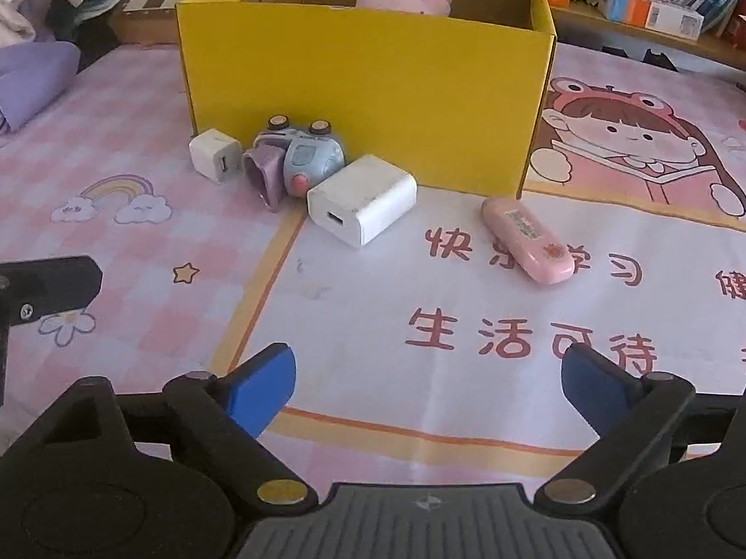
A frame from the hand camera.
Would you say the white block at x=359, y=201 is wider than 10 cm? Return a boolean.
False

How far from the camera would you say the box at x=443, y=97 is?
28.1 cm

